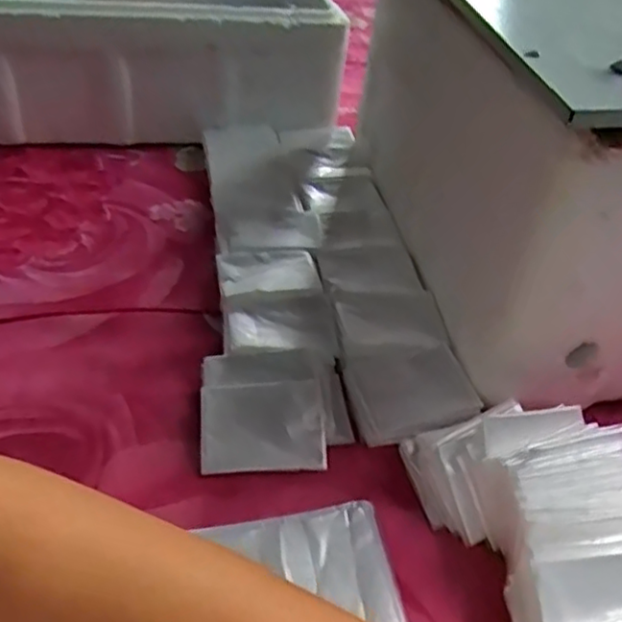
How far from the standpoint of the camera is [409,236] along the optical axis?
0.629m

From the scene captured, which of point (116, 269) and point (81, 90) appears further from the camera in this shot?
point (81, 90)

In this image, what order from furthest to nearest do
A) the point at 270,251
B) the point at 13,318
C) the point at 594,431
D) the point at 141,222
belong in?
the point at 141,222
the point at 270,251
the point at 13,318
the point at 594,431

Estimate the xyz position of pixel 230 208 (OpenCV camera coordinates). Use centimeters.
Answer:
(-7.8, -9.9, 63.7)

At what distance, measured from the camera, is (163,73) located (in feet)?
2.409

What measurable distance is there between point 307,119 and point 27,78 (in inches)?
14.67

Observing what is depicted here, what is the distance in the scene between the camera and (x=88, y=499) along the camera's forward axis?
265 mm

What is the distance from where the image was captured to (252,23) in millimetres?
701

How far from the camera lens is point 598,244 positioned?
1.302ft

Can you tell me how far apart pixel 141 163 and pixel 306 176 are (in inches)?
7.97

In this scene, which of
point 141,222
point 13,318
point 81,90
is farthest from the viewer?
point 81,90

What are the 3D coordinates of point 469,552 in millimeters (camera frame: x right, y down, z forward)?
(102, 154, 421)

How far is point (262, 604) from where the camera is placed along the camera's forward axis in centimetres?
26.4

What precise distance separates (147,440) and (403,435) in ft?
0.594

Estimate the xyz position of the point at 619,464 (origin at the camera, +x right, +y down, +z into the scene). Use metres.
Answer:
(0.195, 0.097, 0.416)

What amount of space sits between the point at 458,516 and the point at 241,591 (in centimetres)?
20.3

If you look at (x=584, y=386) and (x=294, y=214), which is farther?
(x=294, y=214)

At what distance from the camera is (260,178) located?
2.185ft

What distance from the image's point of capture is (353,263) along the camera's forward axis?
1.981 ft

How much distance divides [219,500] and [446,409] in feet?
0.558

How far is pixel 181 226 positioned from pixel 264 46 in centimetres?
22.9

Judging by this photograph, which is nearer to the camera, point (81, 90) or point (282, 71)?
point (282, 71)

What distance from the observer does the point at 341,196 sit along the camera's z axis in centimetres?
67.7
